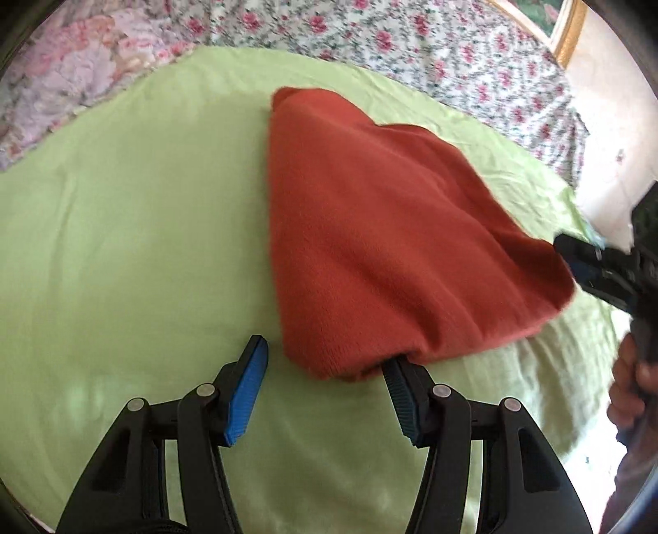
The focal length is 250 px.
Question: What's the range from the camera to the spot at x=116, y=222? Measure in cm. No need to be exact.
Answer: Seen from the camera, the spot at x=116, y=222 lies at a depth of 14 centimetres.

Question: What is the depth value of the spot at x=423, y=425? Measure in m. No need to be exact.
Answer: From the lens, the spot at x=423, y=425 is about 0.06 metres away.

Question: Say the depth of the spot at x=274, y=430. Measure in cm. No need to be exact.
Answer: From the viewpoint of this photo, the spot at x=274, y=430 is 11 centimetres away.

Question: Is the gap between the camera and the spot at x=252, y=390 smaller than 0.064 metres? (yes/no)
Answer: no

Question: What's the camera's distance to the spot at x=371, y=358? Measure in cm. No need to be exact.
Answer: The estimated depth of the spot at x=371, y=358 from the camera is 10 centimetres.

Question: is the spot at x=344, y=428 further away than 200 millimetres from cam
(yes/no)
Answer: no

